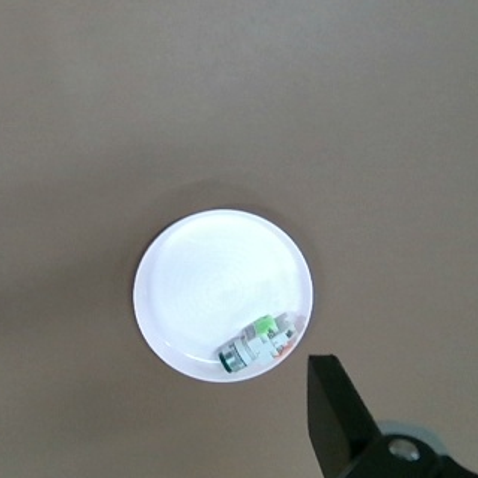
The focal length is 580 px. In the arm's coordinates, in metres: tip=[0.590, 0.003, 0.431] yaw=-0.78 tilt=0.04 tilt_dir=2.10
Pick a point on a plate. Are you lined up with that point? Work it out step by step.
Plate: at (223, 268)
Where the gripper would land: (176, 170)
Error right in the image: about 0.048 m
Error up in the image: about -0.102 m
Image right, in the arm's axes = (cos(yaw), sin(yaw)) = (cos(-0.78), sin(-0.78)) = (0.711, -0.703)
Image up, in the arm's axes = (-sin(yaw), cos(yaw)) = (0.703, 0.711)
Move = error right * image right + error up * image up = 0.048 * (0.711, -0.703) + (-0.102) * (0.703, 0.711) = (-0.038, -0.106) m
Goal = tip + move = (0.590, 0.003) + (-0.038, -0.106) = (0.552, -0.103) m
Distance to move = sqrt((-0.038)^2 + (-0.106)^2) = 0.113 m
Lined up (within 0.02 m)? 0.113 >= 0.02, so no
